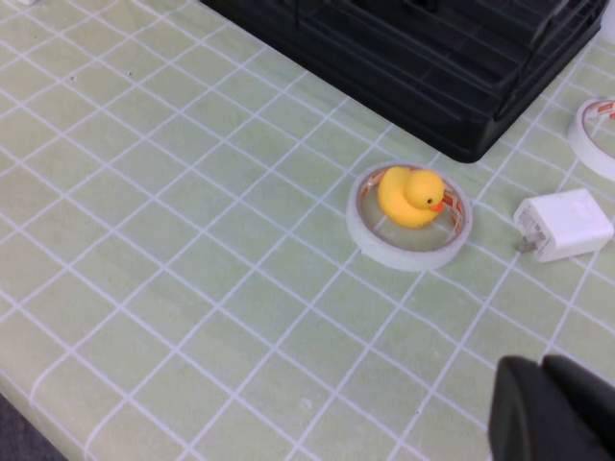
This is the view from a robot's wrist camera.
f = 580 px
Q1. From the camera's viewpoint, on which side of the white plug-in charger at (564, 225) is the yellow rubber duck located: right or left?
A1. left

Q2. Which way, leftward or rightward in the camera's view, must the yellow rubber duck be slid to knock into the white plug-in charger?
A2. rightward

